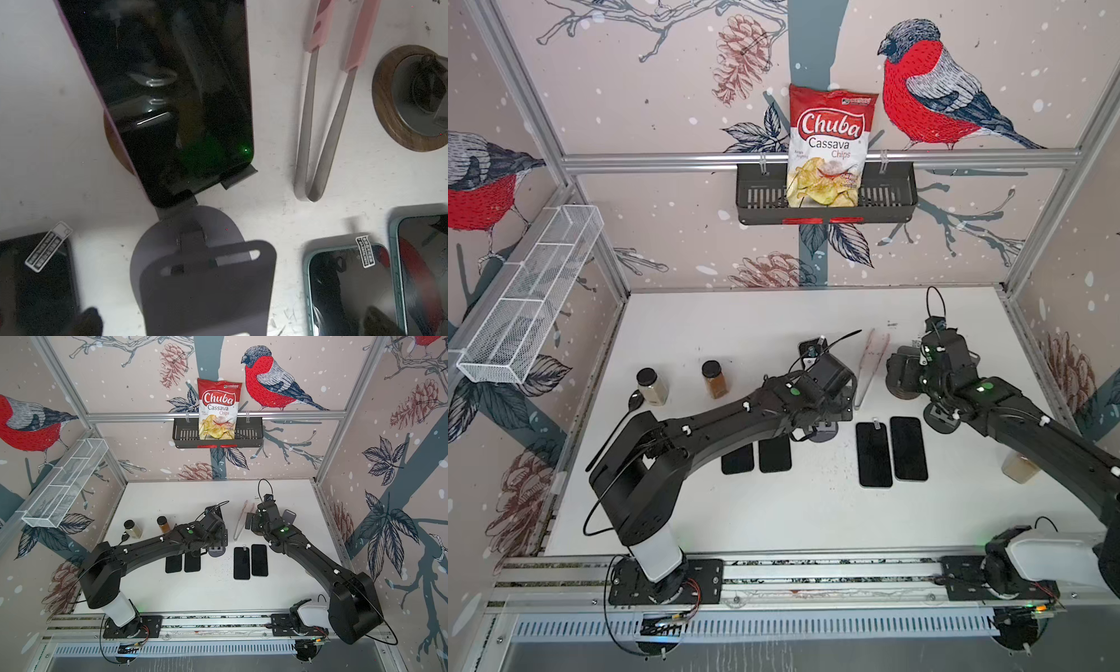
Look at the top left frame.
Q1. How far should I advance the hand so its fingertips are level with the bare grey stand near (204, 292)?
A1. 13 millimeters.

